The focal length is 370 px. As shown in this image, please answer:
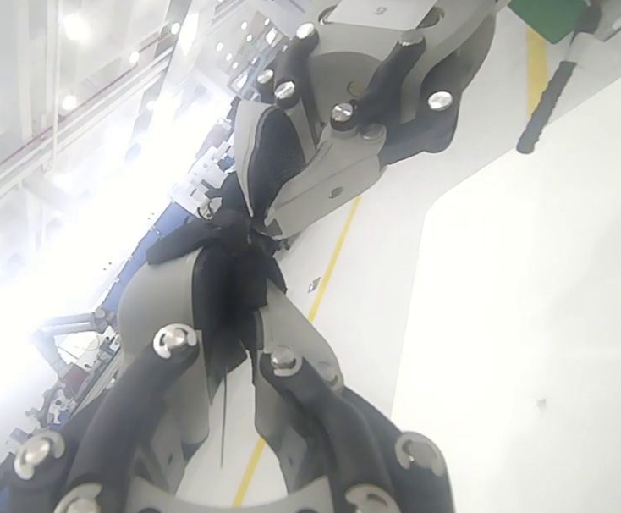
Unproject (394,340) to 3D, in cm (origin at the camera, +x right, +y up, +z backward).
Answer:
(35.4, -39.3, -186.3)

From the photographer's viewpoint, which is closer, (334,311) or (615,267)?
(615,267)

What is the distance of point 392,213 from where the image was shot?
110.90 inches

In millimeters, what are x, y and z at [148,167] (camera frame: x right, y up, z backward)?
(-4412, 2387, -9407)

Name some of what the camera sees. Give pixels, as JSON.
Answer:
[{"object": "zip tie", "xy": [225, 410]}]

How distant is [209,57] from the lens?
921.8cm

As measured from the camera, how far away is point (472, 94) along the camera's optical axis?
122.52 inches

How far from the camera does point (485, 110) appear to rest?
2738 millimetres

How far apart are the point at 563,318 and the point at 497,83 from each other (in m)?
2.880

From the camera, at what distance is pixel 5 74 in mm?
7366

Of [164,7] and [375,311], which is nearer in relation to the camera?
[375,311]

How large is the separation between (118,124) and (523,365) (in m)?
11.575

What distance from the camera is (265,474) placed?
1.912 meters

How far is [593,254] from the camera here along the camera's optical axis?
477mm

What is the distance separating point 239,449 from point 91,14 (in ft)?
33.269

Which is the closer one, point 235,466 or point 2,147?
point 235,466

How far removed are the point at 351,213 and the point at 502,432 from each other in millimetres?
3165

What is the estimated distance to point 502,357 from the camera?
1.556 ft
